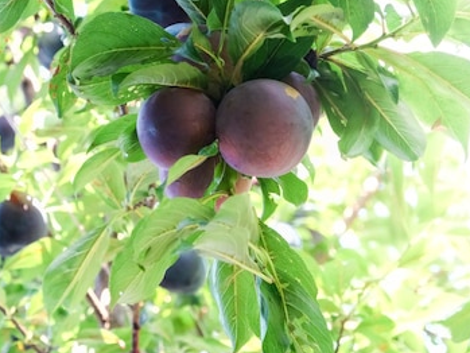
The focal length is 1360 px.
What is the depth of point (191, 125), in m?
0.685
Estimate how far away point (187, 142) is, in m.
0.685
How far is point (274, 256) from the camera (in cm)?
72.2
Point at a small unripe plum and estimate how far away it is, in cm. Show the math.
Pixel: (263, 128)
Opposite edges: (252, 175), (275, 80)
Size in pixels = sqrt((275 - 252)**2 + (175 - 80)**2) = 98 px
Actual size ~ 4.8 cm
Depth = focal length * actual size / size in pixels = 1360 * 4.8 / 98 = 66.6 cm
